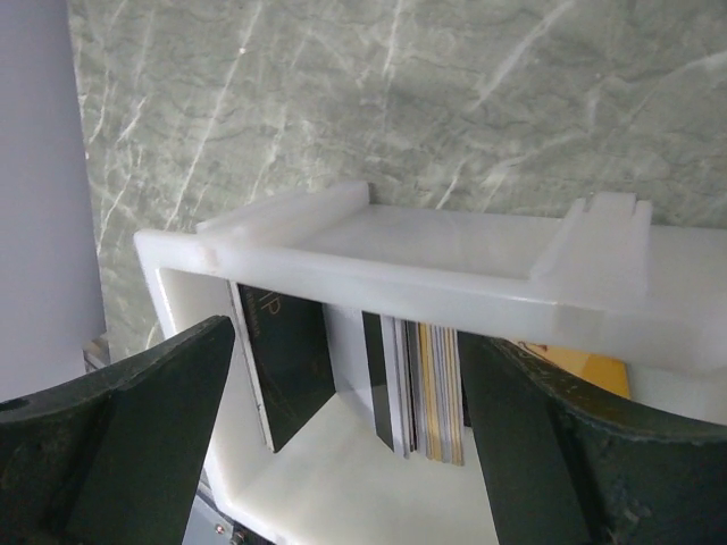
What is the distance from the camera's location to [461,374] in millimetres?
153

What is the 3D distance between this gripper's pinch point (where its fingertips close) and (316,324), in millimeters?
48

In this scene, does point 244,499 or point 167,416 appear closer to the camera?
point 167,416

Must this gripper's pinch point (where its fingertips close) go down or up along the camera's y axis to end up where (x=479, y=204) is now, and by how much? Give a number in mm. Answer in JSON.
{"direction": "up", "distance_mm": 43}

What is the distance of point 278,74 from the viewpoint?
0.588 feet

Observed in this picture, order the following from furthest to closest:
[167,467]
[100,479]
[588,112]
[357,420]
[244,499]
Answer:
[357,420], [244,499], [588,112], [167,467], [100,479]

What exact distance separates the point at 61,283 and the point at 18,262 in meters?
0.037

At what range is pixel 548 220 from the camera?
14.3 cm

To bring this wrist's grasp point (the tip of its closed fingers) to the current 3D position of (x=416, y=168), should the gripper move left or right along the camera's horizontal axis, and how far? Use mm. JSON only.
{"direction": "right", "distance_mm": 19}

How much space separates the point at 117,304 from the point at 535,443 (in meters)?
0.333

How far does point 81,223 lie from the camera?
0.315 meters

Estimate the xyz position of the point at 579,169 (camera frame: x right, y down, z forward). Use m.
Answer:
(0.067, -0.032, 0.135)

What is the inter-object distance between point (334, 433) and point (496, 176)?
0.412ft

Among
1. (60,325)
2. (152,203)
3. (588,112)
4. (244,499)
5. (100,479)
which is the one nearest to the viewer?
(100,479)

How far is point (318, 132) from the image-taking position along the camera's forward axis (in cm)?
18.0

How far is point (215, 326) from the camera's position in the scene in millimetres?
137

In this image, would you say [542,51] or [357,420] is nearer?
[542,51]

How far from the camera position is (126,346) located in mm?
356

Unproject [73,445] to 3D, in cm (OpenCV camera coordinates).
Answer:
(-4.6, 2.7, 7.0)

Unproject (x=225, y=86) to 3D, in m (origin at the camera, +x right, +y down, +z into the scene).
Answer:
(-0.061, -0.084, 0.196)

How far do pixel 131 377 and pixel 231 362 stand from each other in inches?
2.77

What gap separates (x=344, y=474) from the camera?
0.577 feet

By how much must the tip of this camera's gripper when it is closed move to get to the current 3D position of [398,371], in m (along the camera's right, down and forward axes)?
(0.012, 0.017, 0.016)

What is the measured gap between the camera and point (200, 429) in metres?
0.124

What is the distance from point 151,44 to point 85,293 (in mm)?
225

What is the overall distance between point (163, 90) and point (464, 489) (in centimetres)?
22.6

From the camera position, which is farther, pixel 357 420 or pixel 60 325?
pixel 60 325
